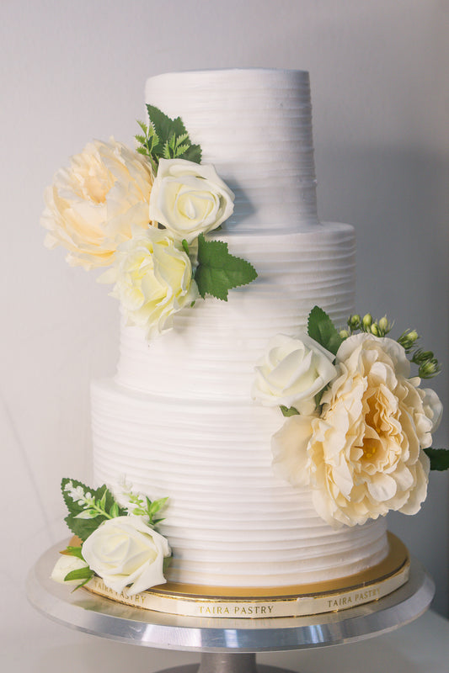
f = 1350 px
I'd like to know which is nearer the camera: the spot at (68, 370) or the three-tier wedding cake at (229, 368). The three-tier wedding cake at (229, 368).
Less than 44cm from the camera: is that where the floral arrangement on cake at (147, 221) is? No.
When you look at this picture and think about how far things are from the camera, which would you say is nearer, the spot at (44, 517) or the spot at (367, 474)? The spot at (367, 474).
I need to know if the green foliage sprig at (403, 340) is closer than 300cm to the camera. Yes.
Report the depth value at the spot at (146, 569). Approximately 102.0cm.
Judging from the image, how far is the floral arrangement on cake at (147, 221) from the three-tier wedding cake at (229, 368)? Approximately 12.9cm.
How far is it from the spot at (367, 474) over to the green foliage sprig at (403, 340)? Approximately 11.8cm.
